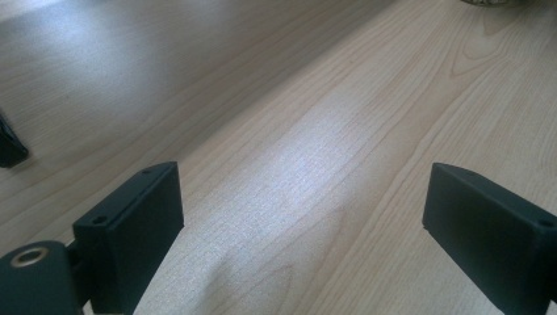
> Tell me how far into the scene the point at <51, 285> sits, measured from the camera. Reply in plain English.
Somewhere near 0.050 metres.
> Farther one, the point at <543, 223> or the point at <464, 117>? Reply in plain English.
The point at <464, 117> is the farther one.
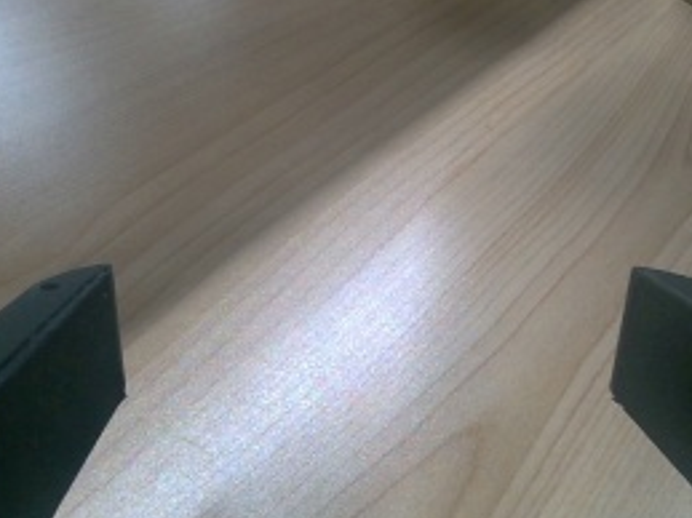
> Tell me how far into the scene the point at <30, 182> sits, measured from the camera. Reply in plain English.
Somewhere near 0.189 metres.
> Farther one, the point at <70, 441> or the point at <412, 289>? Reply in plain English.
The point at <412, 289> is the farther one.
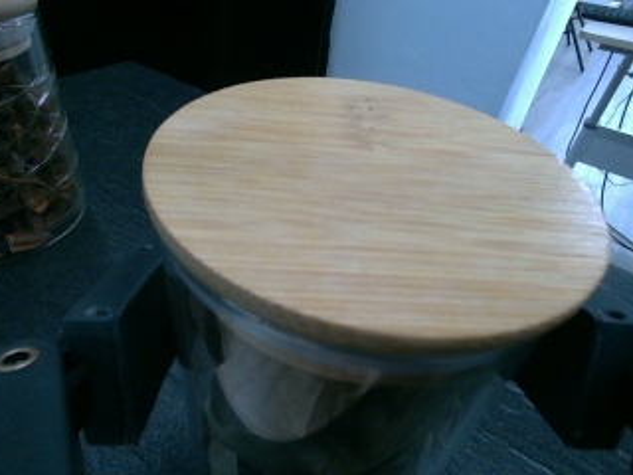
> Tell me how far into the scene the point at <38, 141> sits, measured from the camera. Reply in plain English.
Somewhere near 0.144 metres.
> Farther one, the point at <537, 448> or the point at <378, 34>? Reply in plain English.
The point at <378, 34> is the farther one.
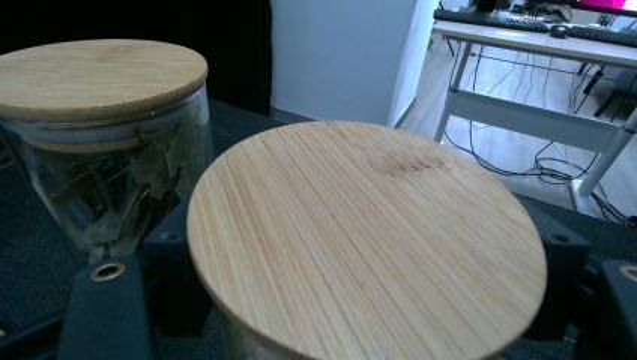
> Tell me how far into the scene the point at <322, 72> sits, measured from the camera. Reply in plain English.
Somewhere near 1.752 metres.
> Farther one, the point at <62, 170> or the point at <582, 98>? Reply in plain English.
The point at <582, 98> is the farther one.
